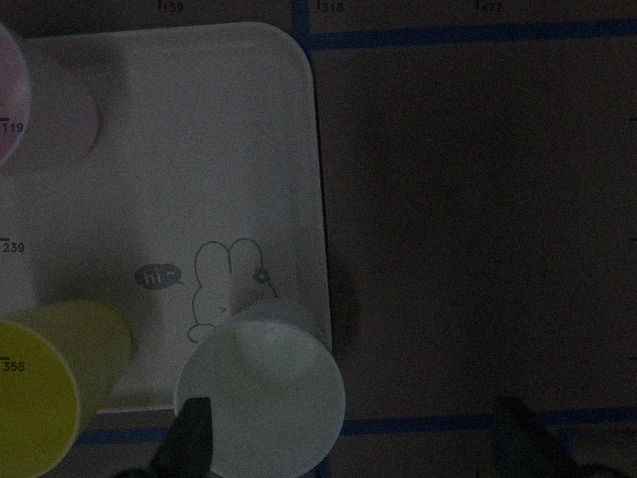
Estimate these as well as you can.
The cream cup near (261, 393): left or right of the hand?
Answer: Left.
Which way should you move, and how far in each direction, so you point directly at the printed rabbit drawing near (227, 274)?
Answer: Left: 7.1 cm, then up: 2.2 cm.
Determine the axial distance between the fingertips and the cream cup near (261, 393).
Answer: 11.6 cm.
